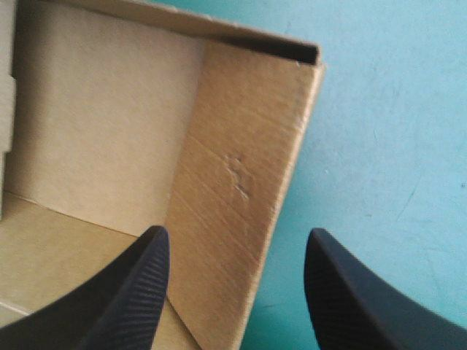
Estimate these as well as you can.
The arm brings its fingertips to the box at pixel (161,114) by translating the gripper 6.1 cm to the left, 0.1 cm up and 19.0 cm forward.
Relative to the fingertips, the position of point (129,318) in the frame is lower.
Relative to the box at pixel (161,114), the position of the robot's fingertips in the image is lower.
